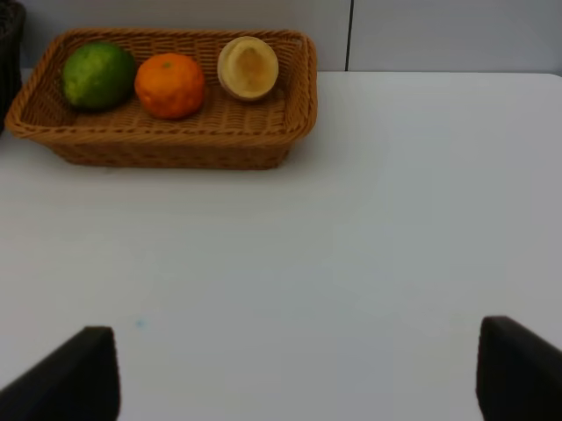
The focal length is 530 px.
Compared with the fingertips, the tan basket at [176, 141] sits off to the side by 0.10 m to the left.
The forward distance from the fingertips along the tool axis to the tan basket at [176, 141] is 0.42 m.
